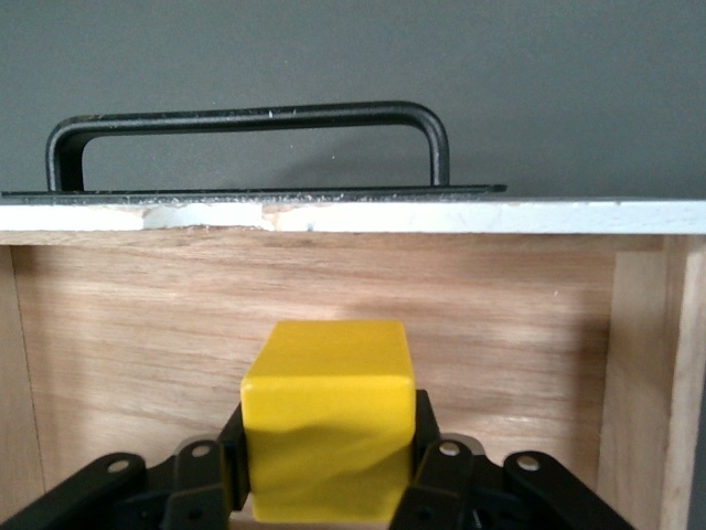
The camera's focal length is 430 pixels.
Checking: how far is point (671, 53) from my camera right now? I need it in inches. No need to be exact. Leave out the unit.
10
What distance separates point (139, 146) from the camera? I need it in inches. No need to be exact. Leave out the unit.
13
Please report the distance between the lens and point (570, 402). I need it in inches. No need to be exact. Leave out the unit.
8
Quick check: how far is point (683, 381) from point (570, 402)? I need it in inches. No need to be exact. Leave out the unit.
2
